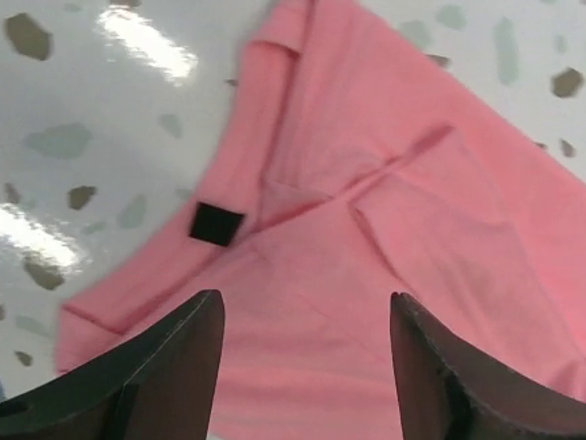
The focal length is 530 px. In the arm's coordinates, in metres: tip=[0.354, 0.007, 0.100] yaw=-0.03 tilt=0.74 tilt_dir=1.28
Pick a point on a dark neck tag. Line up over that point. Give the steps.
Dark neck tag: at (218, 225)
Spot straight below the gripper: (267, 246)
Gap right in the picture ~ -0.021 m
Gap up in the picture ~ 0.010 m
Picture right, in the arm's axes = (cos(yaw), sin(yaw)) = (cos(-0.03), sin(-0.03)) = (1.000, -0.030)
Picture up, in the arm's axes = (-sin(yaw), cos(yaw)) = (0.030, 1.000)
Move = gap right * picture right + gap up * picture up = -0.021 * (1.000, -0.030) + 0.010 * (0.030, 1.000) = (-0.021, 0.011) m
Goal = tip + move = (0.354, 0.007) + (-0.021, 0.011) = (0.333, 0.018) m
Distance to move = sqrt((-0.021)**2 + 0.011**2) = 0.024 m
Lined up before moving (within 0.02 m)? 0.024 >= 0.02, so no
